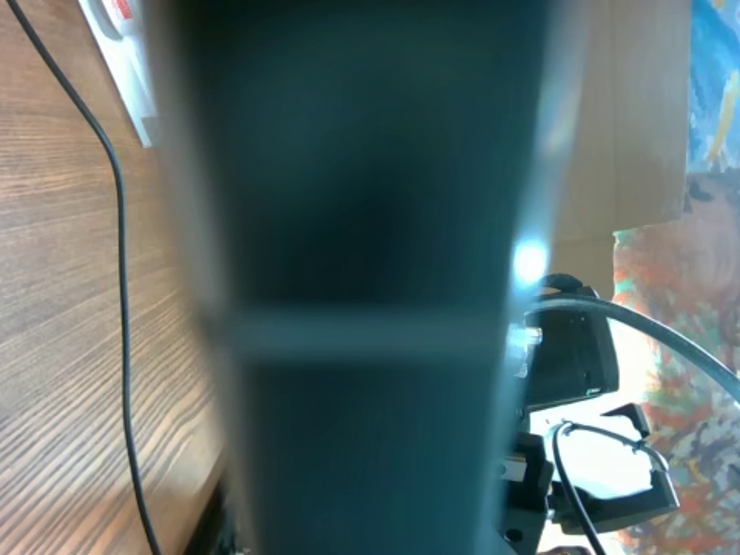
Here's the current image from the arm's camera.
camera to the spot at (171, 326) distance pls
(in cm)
50.2 centimetres.
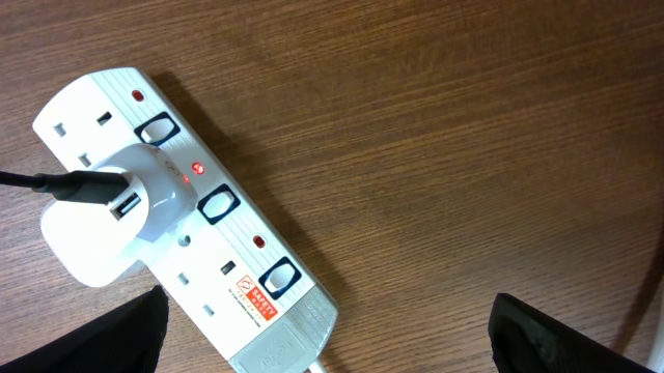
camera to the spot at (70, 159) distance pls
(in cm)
18.7 centimetres.
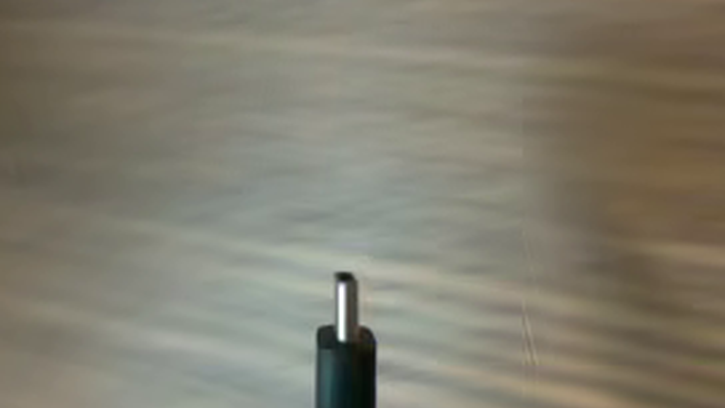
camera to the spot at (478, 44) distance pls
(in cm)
11.2 centimetres.
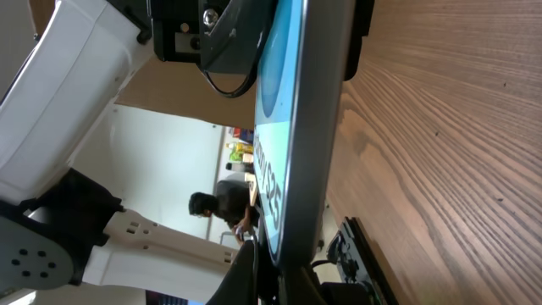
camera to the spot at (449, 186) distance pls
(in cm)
29.5 centimetres.
